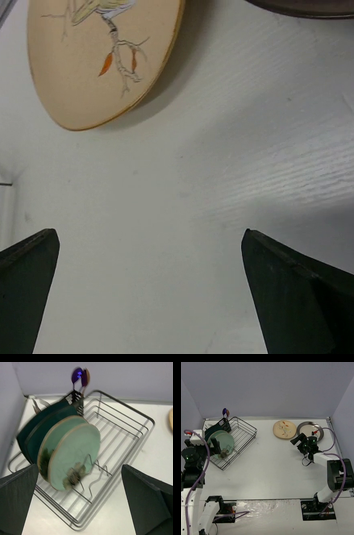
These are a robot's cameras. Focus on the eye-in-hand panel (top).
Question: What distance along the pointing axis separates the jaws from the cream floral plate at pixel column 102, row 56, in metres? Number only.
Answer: 0.181

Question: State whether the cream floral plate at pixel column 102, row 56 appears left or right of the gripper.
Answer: left

